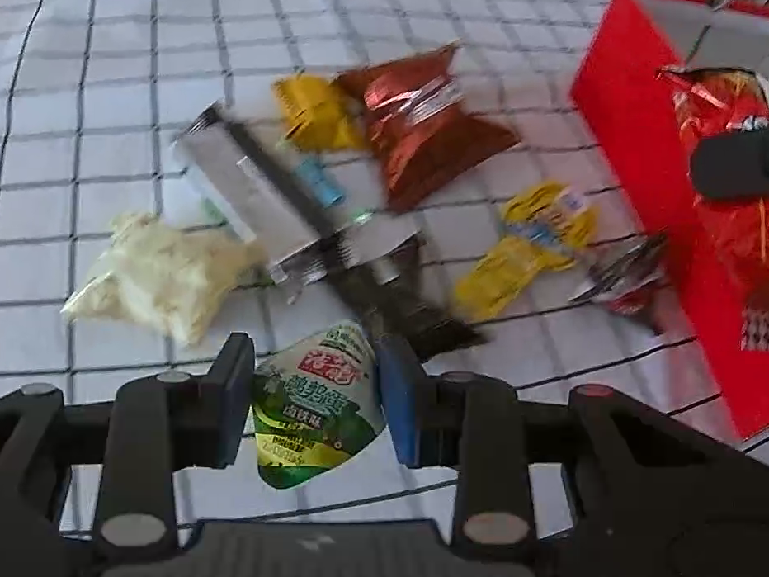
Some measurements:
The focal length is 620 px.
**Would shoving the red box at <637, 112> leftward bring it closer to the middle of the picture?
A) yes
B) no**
A) yes

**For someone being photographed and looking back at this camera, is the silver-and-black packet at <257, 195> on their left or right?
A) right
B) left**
A) right

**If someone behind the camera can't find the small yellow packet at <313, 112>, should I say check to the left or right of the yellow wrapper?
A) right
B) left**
B) left

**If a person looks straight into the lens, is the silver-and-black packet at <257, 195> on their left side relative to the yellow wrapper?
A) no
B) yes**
A) no

